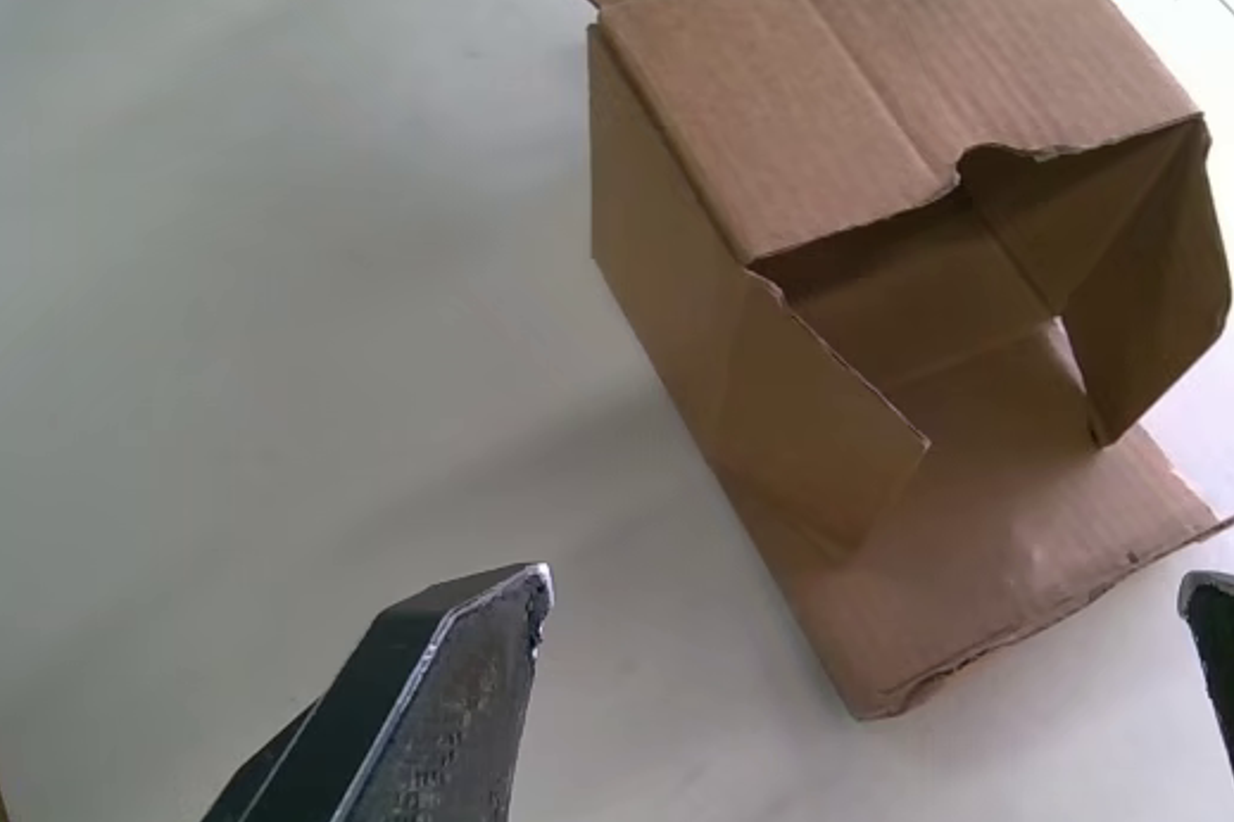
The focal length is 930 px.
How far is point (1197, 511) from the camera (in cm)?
20.5
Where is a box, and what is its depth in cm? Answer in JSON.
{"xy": [788, 210], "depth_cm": 15.4}
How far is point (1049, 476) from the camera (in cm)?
20.2
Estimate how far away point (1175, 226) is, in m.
0.17
